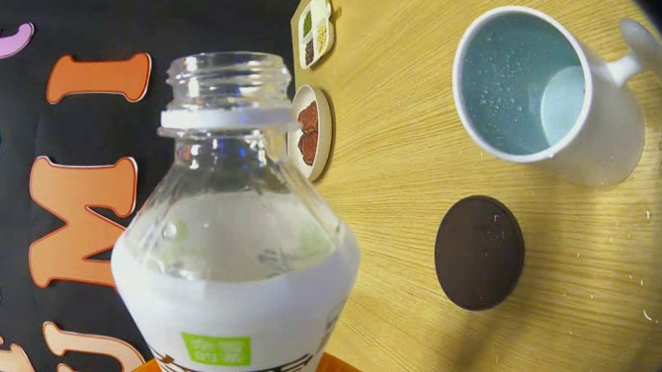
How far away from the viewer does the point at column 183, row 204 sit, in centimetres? 6.6 centimetres.
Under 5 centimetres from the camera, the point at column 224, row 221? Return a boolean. False
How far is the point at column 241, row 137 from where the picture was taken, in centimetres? 7.2 centimetres.
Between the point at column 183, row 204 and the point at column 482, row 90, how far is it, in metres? 0.147 metres.
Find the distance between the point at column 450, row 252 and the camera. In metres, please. 0.271 metres.
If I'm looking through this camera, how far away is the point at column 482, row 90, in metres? 0.143 metres.
